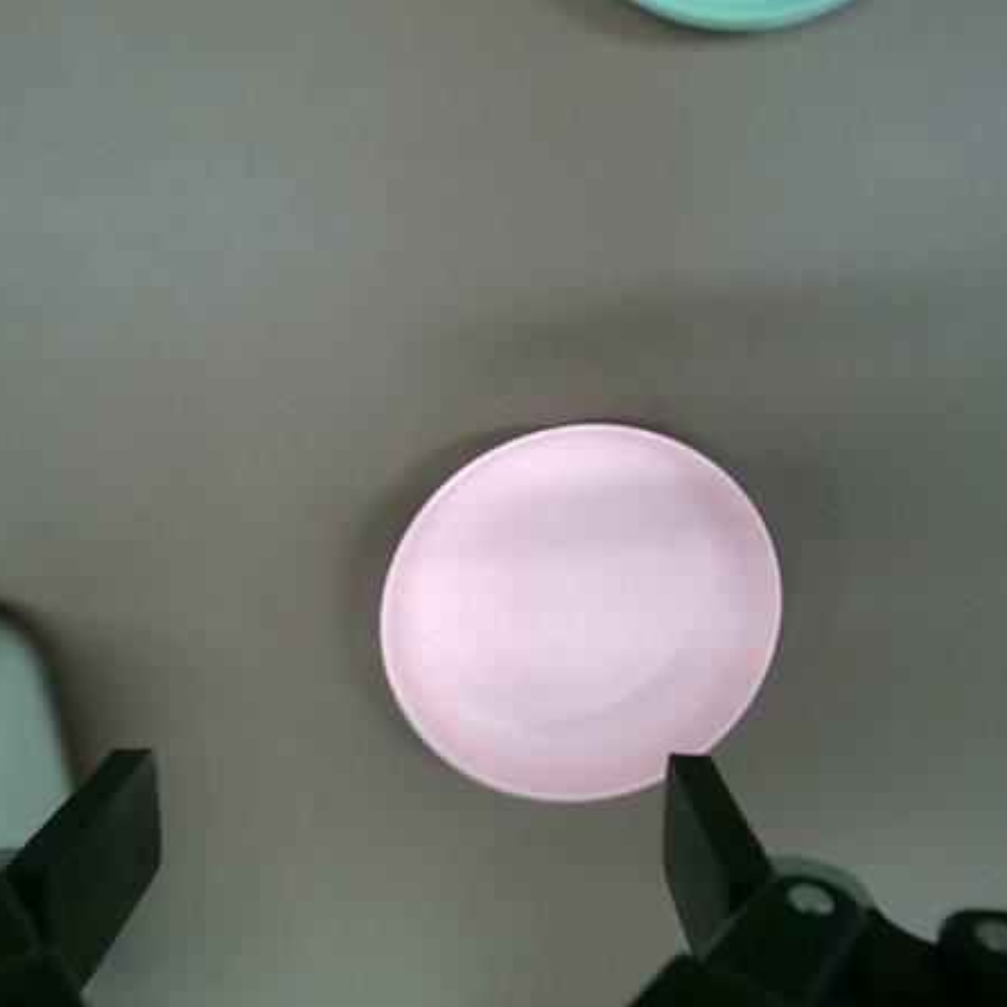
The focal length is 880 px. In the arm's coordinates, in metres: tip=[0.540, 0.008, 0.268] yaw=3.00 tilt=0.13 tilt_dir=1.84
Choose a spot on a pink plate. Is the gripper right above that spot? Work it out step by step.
Pink plate: pixel (581, 592)
Going straight down, the gripper lands at: (415, 487)
Gap right in the picture ≈ 0.083 m
Gap up in the picture ≈ -0.058 m
Picture right, in the arm's axes = (cos(yaw), sin(yaw)) = (cos(3.00), sin(3.00)) = (-0.990, 0.141)
Picture up, in the arm's axes = (-sin(yaw), cos(yaw)) = (-0.141, -0.990)
Move = gap right × picture right + gap up × picture up = 0.083 × (-0.990, 0.141) + (-0.058) × (-0.141, -0.990) = (-0.074, 0.069) m
Goal = tip + move = (0.540, 0.008) + (-0.074, 0.069) = (0.466, 0.077) m
Length of the move = √((-0.074)² + 0.069²) = 0.101 m
Lined up (within 0.02 m)? 0.101 ≥ 0.02, so no
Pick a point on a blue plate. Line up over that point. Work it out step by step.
Blue plate: pixel (771, 3)
Going straight down, the gripper lands at: (415, 487)
Gap right in the picture ≈ 0.164 m
Gap up in the picture ≈ 0.216 m
Picture right, in the arm's axes = (cos(yaw), sin(yaw)) = (cos(3.00), sin(3.00)) = (-0.990, 0.141)
Picture up, in the arm's axes = (-sin(yaw), cos(yaw)) = (-0.141, -0.990)
Move = gap right × picture right + gap up × picture up = 0.164 × (-0.990, 0.141) + 0.216 × (-0.141, -0.990) = (-0.193, -0.191) m
Goal = tip + move = (0.540, 0.008) + (-0.193, -0.191) = (0.347, -0.183) m
Length of the move = √((-0.193)² + (-0.191)²) = 0.272 m
Already lined up (within 0.02 m)? 0.272 ≥ 0.02, so no
